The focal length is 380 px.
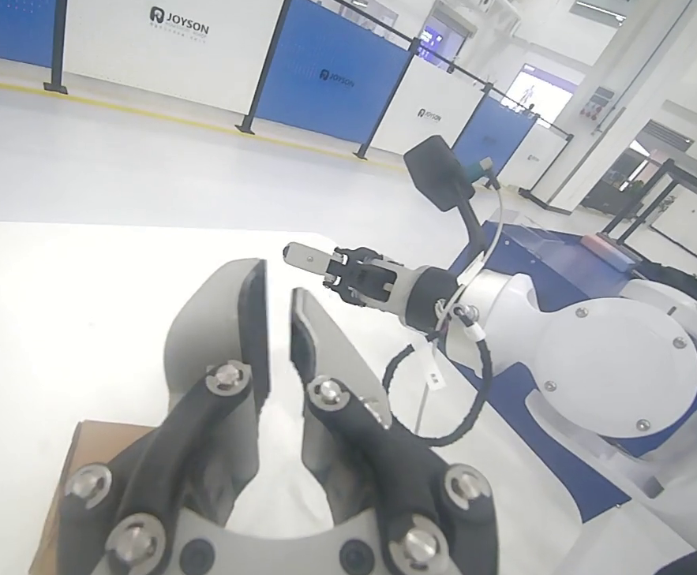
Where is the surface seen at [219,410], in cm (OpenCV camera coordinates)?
(-2.8, 2.7, 8.0)

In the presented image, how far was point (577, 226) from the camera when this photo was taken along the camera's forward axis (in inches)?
235.30

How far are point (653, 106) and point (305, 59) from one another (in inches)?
191.97

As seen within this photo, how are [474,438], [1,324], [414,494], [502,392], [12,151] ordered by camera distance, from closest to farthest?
[414,494] < [1,324] < [474,438] < [502,392] < [12,151]

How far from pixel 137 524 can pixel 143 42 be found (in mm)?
3192

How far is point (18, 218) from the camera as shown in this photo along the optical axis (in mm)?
1282

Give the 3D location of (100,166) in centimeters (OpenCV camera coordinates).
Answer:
(-133.4, -66.8, 185.8)

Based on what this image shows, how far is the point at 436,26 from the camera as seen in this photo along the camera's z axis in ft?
19.538

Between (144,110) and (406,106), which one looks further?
(406,106)

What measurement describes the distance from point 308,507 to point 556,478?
37.1 cm

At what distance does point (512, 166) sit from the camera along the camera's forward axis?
5941 millimetres

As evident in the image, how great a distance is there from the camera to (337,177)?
3.514 m

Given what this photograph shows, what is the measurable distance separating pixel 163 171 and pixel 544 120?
543.1 cm

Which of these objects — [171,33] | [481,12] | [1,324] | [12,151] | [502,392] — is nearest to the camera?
[1,324]

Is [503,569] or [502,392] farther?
[502,392]

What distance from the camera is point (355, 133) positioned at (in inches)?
156.11

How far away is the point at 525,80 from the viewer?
6178mm

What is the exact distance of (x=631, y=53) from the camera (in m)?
5.161

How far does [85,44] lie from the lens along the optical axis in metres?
2.204

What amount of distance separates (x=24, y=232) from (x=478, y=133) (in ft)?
17.515

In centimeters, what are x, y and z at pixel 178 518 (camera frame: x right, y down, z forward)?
(-2.9, 4.1, 6.1)

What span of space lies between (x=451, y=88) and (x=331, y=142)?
1408 mm

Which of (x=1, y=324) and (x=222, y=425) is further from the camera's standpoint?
(x=1, y=324)
